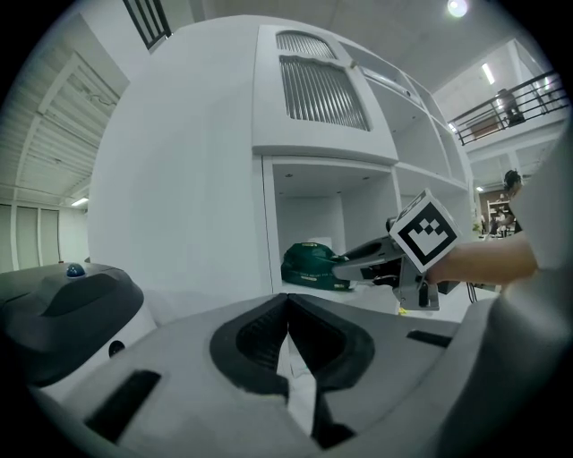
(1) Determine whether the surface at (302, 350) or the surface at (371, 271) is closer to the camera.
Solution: Going with the surface at (302, 350).
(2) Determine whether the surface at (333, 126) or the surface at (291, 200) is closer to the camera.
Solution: Going with the surface at (333, 126).
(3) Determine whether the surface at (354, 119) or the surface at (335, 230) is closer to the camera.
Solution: Going with the surface at (354, 119).
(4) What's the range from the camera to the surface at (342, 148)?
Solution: Approximately 8 inches.
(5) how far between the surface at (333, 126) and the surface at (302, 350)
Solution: It comes to 12 inches.
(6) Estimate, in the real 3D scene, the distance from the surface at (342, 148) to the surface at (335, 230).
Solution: 12 inches
